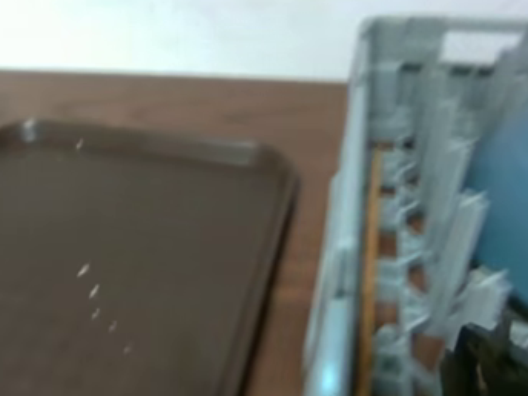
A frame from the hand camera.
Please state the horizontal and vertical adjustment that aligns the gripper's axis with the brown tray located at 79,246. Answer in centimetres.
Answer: left by 8.5 centimetres, down by 11.5 centimetres
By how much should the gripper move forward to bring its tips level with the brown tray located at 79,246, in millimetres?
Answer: 237 millimetres
